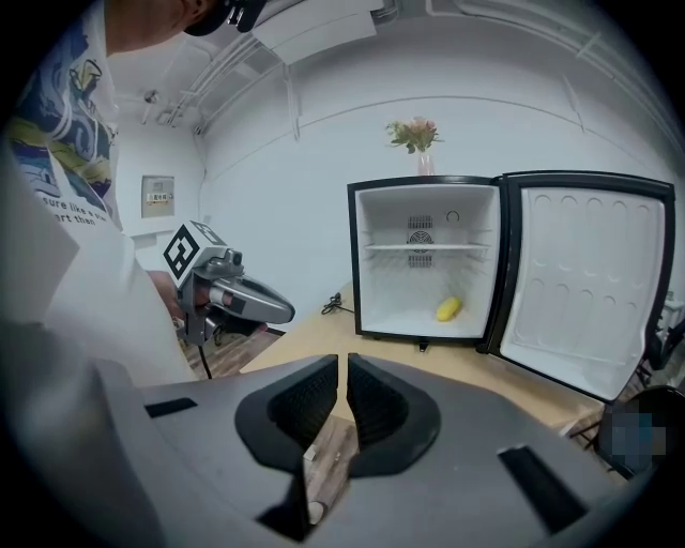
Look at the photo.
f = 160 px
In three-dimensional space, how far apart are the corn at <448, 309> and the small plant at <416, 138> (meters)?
My estimate is 0.59 meters.

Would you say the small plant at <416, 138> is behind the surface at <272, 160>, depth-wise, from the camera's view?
No.

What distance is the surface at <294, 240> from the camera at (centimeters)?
About 138 centimeters.

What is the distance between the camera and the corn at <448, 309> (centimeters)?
Looks like 47 centimeters.

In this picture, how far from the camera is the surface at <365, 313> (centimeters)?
Its depth is about 49 centimeters.

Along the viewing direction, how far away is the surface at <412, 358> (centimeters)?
Its depth is about 42 centimeters.

